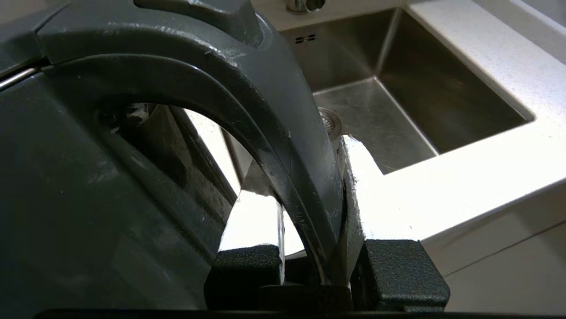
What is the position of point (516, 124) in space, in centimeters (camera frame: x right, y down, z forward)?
(42.3, -7.0, 51.5)

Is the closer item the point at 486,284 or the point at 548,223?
the point at 548,223

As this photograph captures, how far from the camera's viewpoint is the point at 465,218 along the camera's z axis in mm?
383

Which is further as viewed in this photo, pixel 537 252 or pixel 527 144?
pixel 537 252

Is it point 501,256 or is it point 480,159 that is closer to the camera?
point 480,159

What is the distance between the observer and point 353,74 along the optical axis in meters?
0.822

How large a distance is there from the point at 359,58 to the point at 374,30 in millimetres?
80

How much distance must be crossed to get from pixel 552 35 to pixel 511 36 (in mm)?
65

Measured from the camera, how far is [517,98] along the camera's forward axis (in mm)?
511

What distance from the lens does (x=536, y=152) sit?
0.444 meters

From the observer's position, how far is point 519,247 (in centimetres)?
60.6

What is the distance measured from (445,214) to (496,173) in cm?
11.8

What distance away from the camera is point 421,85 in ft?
2.324

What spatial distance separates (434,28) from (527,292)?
61.3 cm

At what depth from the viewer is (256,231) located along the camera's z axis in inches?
3.14

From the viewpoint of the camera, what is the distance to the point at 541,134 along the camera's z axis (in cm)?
46.4

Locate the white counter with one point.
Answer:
(464,168)

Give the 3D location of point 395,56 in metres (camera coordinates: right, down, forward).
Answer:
(0.300, -0.282, 0.763)
